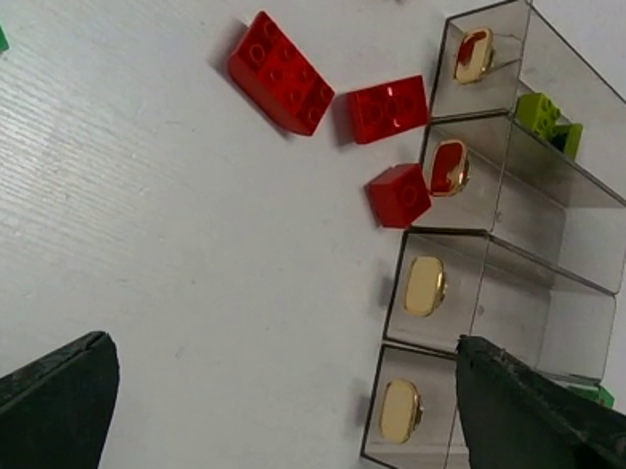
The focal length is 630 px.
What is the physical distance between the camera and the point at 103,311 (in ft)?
0.965

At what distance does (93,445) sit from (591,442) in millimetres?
99

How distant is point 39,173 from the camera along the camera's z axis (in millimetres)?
273

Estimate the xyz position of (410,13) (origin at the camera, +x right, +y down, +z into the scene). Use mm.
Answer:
(66, -149, 435)

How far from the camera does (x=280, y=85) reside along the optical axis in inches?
13.32

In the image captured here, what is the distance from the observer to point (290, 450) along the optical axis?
1.230 feet

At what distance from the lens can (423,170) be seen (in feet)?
1.415

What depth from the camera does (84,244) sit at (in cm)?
28.8

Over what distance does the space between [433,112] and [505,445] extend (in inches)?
14.34

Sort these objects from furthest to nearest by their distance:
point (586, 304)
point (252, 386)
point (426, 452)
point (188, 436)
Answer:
point (586, 304)
point (426, 452)
point (252, 386)
point (188, 436)

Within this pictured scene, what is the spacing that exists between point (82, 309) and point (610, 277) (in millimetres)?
450

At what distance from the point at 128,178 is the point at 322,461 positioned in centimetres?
21.6

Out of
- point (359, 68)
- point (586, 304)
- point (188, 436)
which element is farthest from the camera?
point (586, 304)

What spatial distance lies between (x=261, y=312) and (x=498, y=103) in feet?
0.663

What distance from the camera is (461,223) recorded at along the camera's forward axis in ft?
1.332

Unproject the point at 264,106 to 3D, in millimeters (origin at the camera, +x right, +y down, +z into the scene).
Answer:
(-26, -70, 349)

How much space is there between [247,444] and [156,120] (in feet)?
0.605

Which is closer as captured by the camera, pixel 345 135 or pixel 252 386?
pixel 252 386

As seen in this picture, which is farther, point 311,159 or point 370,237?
point 370,237

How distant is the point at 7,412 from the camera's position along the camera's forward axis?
9.4 cm

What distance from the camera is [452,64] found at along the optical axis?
0.440 meters

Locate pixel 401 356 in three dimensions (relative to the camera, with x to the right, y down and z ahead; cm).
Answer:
(5.8, 8.1, 41.4)
